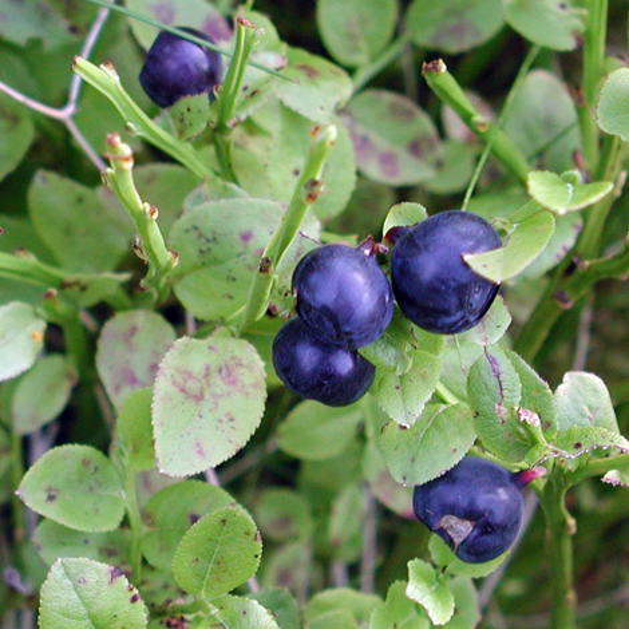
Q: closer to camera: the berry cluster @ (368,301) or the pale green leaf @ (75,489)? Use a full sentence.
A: Checking the berry cluster @ (368,301) against the pale green leaf @ (75,489), the one with less depth is the berry cluster.
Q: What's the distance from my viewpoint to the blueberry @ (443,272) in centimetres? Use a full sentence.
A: The picture puts the blueberry @ (443,272) at a depth of 7.8 cm.
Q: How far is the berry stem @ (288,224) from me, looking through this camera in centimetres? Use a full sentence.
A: The camera is separated from the berry stem @ (288,224) by 8.0 cm.
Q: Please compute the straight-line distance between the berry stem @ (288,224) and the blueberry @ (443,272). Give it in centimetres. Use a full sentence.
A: The real-world distance between the berry stem @ (288,224) and the blueberry @ (443,272) is approximately 1.1 cm.
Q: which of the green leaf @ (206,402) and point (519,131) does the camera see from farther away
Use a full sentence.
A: As for the green leaf @ (206,402) and point (519,131), the farther away is point (519,131).
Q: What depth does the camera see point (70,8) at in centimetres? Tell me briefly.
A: Point (70,8) is at a depth of 13.5 cm.
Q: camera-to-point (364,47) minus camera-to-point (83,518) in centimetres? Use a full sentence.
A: Compared with point (83,518), point (364,47) is farther from the lens by 3.5 cm.
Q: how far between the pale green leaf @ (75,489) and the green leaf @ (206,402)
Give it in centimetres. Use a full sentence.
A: The actual distance between the pale green leaf @ (75,489) and the green leaf @ (206,402) is close to 1.7 cm.
